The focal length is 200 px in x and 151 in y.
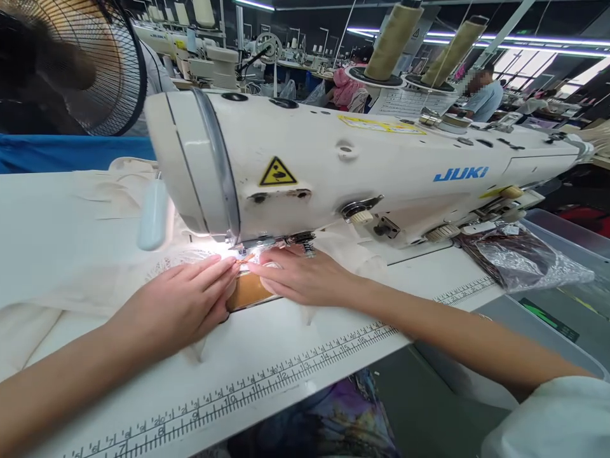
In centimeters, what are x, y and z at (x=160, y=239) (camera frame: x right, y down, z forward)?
(-11.8, 1.1, 15.7)

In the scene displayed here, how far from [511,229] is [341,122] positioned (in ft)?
1.66

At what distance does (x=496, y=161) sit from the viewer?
0.19m

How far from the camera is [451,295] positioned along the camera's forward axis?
324 millimetres

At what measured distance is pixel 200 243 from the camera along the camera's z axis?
0.989 feet

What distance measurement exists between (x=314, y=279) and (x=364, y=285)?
61 millimetres

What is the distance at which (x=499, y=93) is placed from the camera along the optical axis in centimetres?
180.4

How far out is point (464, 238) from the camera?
0.42m

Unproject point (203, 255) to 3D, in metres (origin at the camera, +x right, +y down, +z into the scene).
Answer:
(-0.146, 0.050, 0.278)

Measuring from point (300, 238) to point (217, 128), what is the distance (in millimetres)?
141

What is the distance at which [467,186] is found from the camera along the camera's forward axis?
7.78 inches

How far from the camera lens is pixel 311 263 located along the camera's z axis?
246mm

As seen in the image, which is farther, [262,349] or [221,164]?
[262,349]

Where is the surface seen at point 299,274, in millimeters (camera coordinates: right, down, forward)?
(-7, 71, 237)

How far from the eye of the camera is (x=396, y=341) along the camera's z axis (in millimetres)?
254

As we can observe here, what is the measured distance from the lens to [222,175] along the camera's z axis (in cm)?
9.3

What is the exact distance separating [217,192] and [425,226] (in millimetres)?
295

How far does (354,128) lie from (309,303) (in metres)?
0.23

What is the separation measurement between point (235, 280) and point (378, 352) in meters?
0.21
